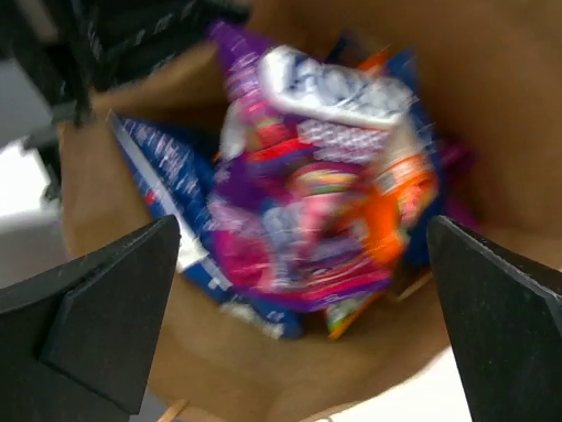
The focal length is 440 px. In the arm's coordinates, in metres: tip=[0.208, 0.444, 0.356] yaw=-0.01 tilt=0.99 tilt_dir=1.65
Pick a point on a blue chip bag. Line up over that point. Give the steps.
Blue chip bag: at (173, 175)
Spot straight below the gripper: (321, 224)
Offset right in the image ≈ -0.089 m
Offset up in the image ≈ 0.027 m
Image right, in the arm's axes = (cos(yaw), sin(yaw)) = (cos(-0.01), sin(-0.01)) = (1.000, -0.010)
Image up, in the arm's axes = (-sin(yaw), cos(yaw)) = (0.010, 1.000)
Move = offset right × image right + offset up × image up = -0.089 × (1.000, -0.010) + 0.027 × (0.010, 1.000) = (-0.089, 0.028) m
Target = tip + move = (0.208, 0.444) + (-0.089, 0.028) = (0.119, 0.472) m
Length of the move = √((-0.089)² + 0.028²) = 0.093 m
Lined up before the move (within 0.02 m)? 0.093 ≥ 0.02, so no
